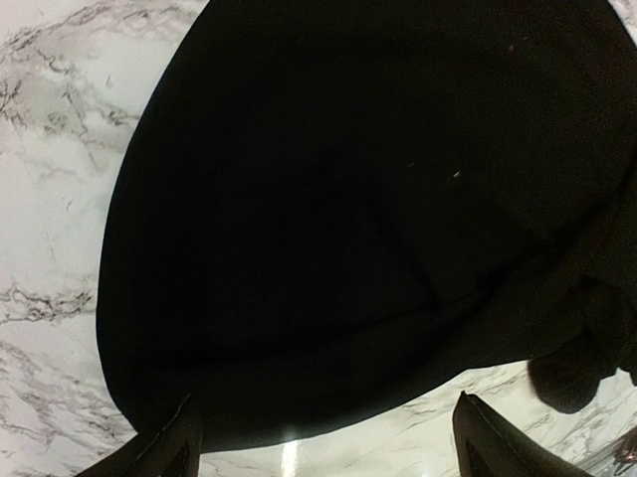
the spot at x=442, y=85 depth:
16.3 centimeters.
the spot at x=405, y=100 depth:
16.1 centimeters.
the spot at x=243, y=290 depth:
16.3 centimeters.
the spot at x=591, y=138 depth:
18.9 centimeters.
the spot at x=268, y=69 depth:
14.5 centimeters.
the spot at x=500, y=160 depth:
17.8 centimeters.
